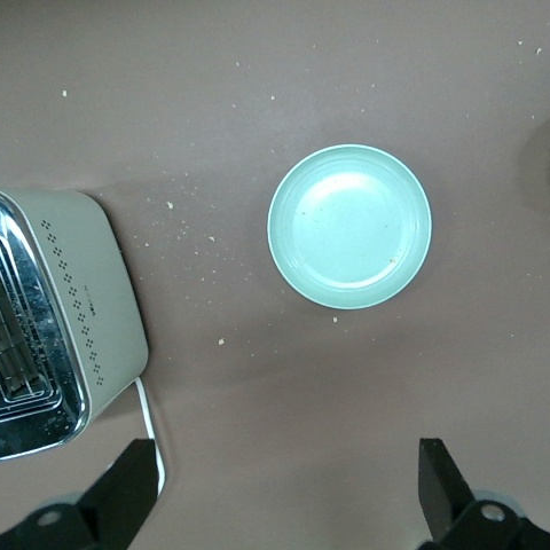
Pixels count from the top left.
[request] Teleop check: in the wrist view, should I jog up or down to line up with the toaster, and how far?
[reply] up by 0.1cm
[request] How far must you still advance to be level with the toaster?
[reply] approx. 22.4cm
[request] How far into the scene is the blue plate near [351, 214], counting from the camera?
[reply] approx. 55.3cm
